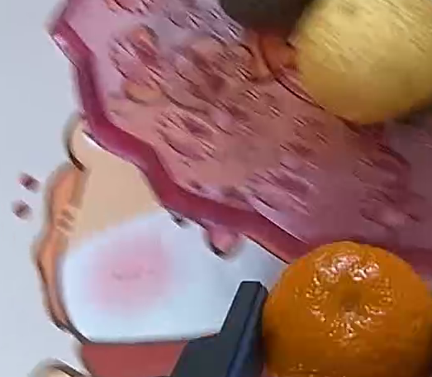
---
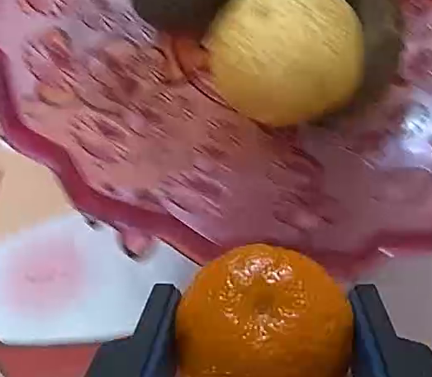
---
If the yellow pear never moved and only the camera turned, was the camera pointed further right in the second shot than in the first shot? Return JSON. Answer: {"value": "yes"}
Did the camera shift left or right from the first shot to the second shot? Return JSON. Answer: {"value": "right"}
